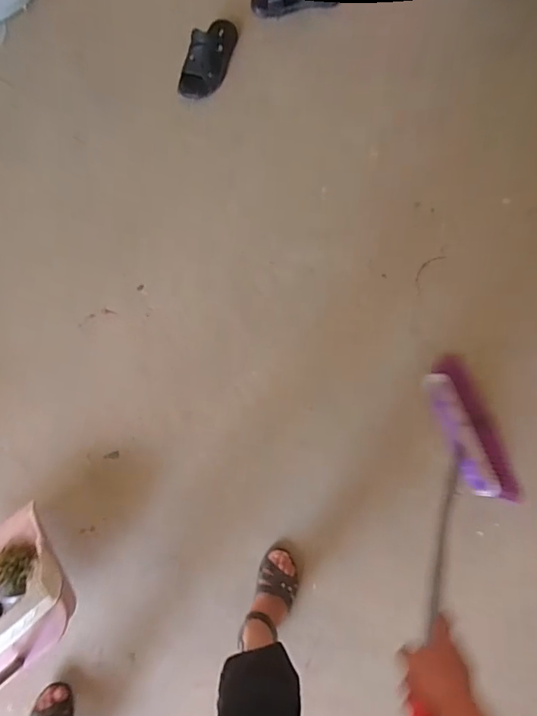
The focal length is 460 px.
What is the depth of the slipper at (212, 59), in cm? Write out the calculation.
Opposite edges: (218, 19), (197, 99)
Physical size across the line of sight ≈ 23.6 cm
Size in the image = √((218 − 197)² + (99 − 19)²) = 83 px
Depth = focal length × physical size / size in the image = 460 × 23.6 / 83 = 130.8 cm
